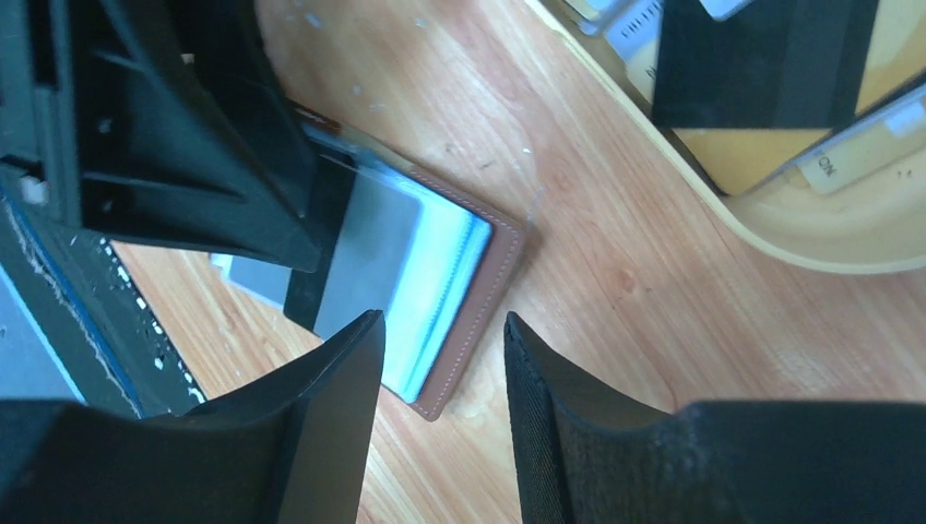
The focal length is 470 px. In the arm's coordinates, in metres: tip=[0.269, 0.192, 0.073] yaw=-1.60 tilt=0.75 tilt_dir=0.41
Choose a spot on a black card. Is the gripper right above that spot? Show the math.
Black card: at (760, 70)
Going straight down, the gripper lands at: (488, 285)
Error right in the picture ≈ 0.087 m
Error up in the picture ≈ 0.076 m
Picture right, in the arm's axes = (cos(yaw), sin(yaw)) = (cos(-1.60), sin(-1.60)) = (-0.029, -1.000)
Picture up, in the arm's axes = (-sin(yaw), cos(yaw)) = (1.000, -0.029)
Move = error right × picture right + error up × picture up = 0.087 × (-0.029, -1.000) + 0.076 × (1.000, -0.029) = (0.073, -0.089) m
Target = tip + move = (0.269, 0.192) + (0.073, -0.089) = (0.342, 0.103) m
Distance to move = √(0.073² + (-0.089)²) = 0.115 m
Lined up (within 0.02 m)? 0.115 ≥ 0.02, so no
